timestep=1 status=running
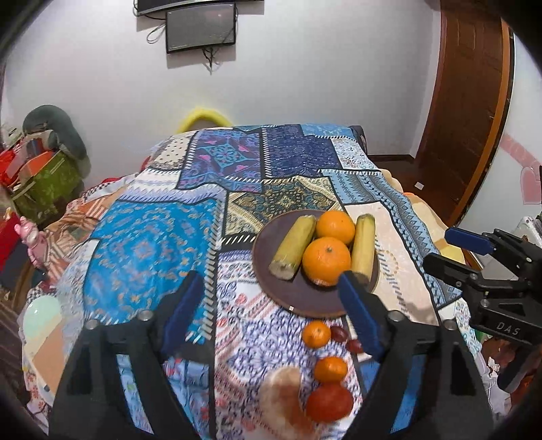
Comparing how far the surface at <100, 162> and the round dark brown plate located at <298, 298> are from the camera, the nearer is the round dark brown plate located at <298, 298>.
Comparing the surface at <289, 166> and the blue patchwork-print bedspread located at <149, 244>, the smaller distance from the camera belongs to the blue patchwork-print bedspread located at <149, 244>.
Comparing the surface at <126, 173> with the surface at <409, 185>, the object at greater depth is the surface at <409, 185>.
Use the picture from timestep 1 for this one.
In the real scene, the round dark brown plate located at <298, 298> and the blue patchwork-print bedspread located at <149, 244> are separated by 237 mm, point to point.
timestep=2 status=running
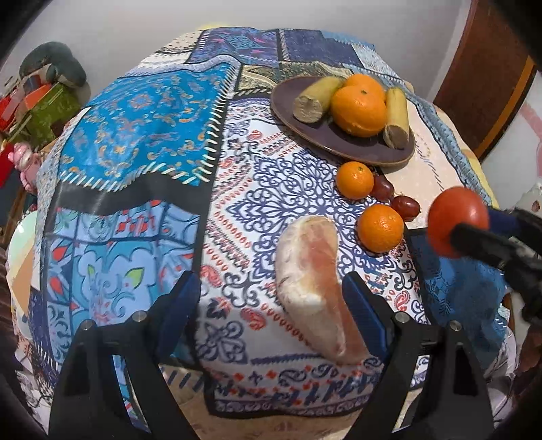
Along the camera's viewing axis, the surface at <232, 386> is 88 mm out.
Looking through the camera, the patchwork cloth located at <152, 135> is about 181 mm away.
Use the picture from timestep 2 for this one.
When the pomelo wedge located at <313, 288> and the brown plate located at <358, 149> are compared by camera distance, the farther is the brown plate.
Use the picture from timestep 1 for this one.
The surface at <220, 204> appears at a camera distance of 386 mm.
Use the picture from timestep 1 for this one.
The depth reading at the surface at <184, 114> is 1108 mm.
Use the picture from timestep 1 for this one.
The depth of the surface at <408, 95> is 1397 mm.
